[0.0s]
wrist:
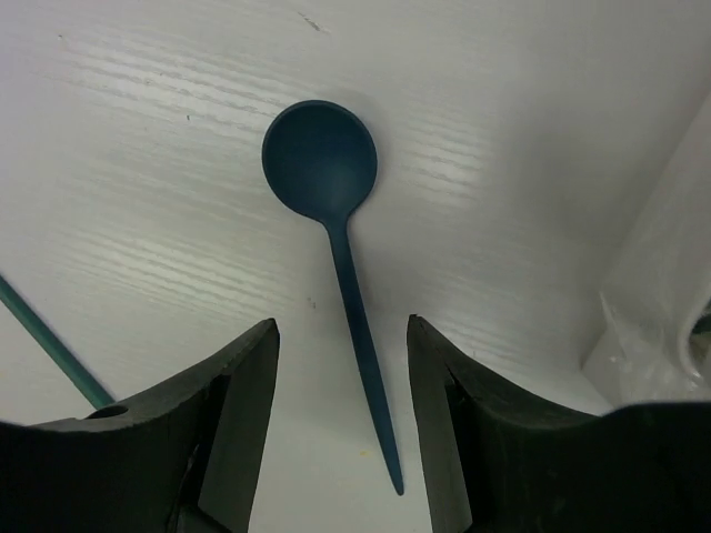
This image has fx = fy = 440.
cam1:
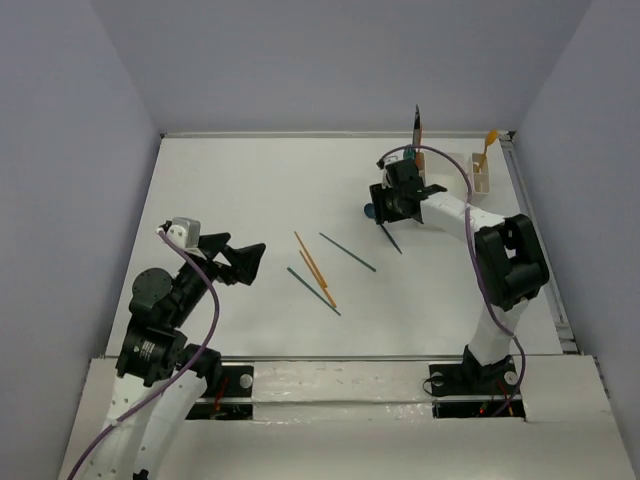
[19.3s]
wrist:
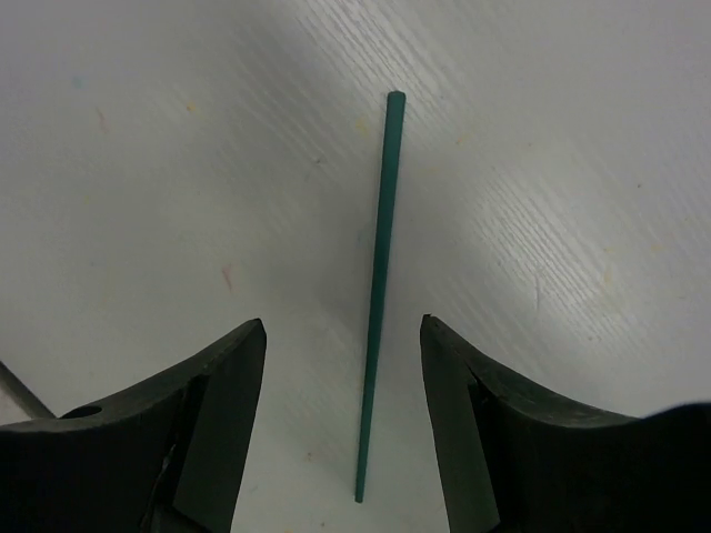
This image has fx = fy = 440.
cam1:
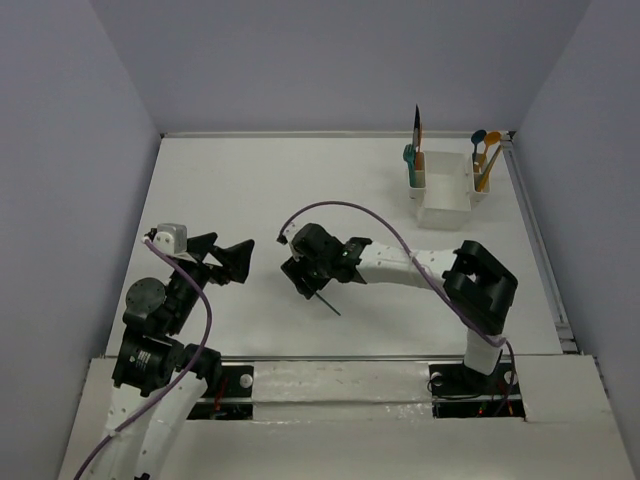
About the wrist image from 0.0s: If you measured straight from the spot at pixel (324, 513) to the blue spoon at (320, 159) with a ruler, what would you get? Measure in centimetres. Straight line: 16 centimeters.
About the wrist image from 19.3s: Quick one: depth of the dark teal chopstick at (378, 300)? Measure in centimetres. Close to 18 centimeters.
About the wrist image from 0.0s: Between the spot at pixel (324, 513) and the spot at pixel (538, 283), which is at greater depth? Farther: the spot at pixel (324, 513)
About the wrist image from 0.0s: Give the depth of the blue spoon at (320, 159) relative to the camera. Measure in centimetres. About 16 centimeters from the camera.
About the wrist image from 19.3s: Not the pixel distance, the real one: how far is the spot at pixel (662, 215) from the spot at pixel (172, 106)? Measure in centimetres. 19 centimeters
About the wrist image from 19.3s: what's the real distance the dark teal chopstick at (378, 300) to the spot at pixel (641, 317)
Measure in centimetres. ~11 centimeters
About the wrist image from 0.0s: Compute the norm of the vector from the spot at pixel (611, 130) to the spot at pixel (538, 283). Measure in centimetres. I get 6 centimeters.
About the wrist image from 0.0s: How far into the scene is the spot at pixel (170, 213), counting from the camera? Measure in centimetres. I'd say 17 centimeters.
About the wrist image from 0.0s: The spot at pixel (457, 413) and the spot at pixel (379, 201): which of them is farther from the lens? Looks like the spot at pixel (379, 201).
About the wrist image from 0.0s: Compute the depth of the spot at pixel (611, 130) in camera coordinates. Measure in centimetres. It's 16 centimeters away.
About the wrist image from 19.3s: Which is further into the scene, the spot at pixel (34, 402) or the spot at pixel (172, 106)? Probably the spot at pixel (34, 402).
